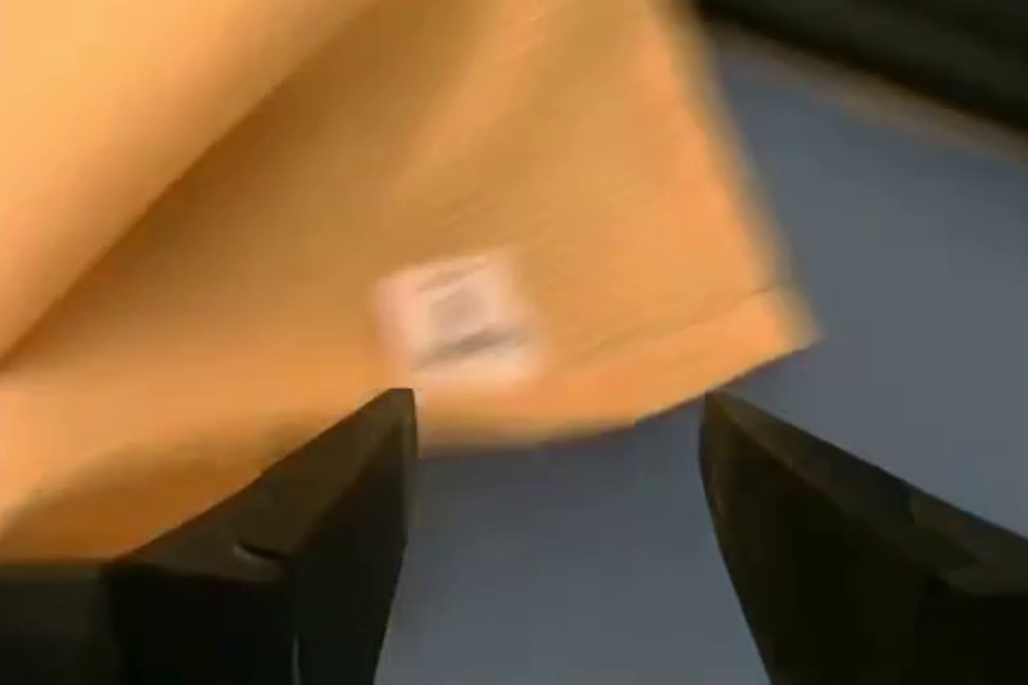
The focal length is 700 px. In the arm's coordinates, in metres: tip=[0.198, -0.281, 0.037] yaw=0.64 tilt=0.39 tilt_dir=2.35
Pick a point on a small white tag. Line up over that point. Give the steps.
Small white tag: pixel (459, 328)
Where the gripper would land: (562, 397)
Offset right in the picture ~ -0.020 m
Offset up in the picture ~ 0.014 m
Picture right, in the arm's axes = (cos(yaw), sin(yaw)) = (cos(0.64), sin(0.64)) = (0.802, 0.597)
Picture up, in the arm's axes = (-sin(yaw), cos(yaw)) = (-0.597, 0.802)
Move = offset right * picture right + offset up * picture up = -0.020 * (0.802, 0.597) + 0.014 * (-0.597, 0.802) = (-0.024, -0.001) m
Goal = tip + move = (0.198, -0.281) + (-0.024, -0.001) = (0.174, -0.282) m
Distance to move = sqrt((-0.024)**2 + (-0.001)**2) = 0.024 m
Lined up to begin with (within 0.02 m)? 0.024 >= 0.02, so no
